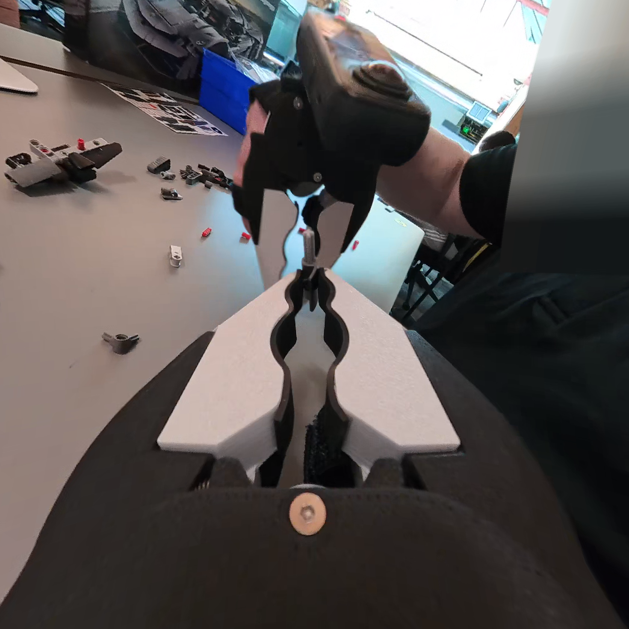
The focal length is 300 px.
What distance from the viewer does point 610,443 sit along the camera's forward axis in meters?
0.158

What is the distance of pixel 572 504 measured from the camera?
161mm

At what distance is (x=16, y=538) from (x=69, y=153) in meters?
0.284

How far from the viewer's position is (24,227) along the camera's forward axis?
0.202 metres

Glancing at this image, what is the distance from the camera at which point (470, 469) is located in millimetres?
61

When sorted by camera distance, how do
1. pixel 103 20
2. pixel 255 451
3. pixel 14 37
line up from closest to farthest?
1. pixel 255 451
2. pixel 14 37
3. pixel 103 20

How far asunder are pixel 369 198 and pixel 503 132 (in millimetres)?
1521

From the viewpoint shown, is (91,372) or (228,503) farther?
(91,372)

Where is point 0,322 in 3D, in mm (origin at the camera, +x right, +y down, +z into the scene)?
(-162, 4, 153)

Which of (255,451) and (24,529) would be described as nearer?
(255,451)

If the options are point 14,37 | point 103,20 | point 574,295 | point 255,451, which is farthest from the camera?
point 103,20

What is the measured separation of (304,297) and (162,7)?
733 millimetres

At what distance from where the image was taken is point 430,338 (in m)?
0.288

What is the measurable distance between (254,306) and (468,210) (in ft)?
1.136

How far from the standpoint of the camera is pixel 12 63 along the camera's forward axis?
37.8 centimetres

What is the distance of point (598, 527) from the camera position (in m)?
0.151

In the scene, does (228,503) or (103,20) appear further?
(103,20)

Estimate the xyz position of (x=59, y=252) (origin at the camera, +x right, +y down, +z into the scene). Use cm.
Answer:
(-17.4, -4.2, 20.1)

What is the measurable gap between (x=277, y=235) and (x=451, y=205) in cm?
26.1

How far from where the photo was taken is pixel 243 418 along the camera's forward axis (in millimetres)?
69

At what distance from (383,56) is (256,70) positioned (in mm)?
660

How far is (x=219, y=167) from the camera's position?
17.76 inches

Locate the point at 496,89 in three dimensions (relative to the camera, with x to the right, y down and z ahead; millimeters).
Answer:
(2912, -3615, 4776)
